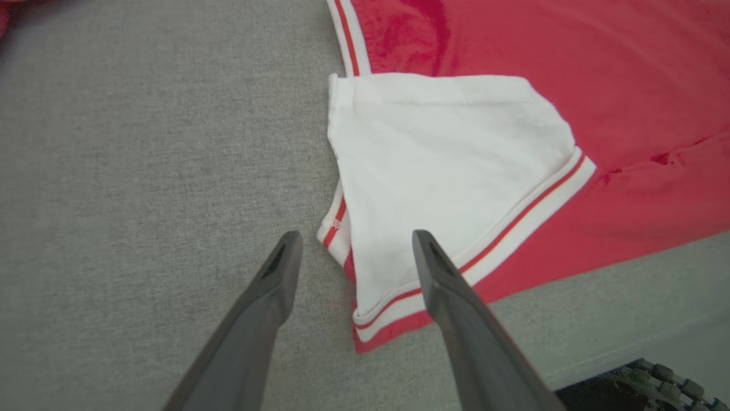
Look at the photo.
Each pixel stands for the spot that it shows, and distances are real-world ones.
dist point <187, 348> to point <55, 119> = 13.7 centimeters
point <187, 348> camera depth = 12.7 centimeters
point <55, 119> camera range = 13.5 centimeters
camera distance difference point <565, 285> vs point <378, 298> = 2.2 centimeters
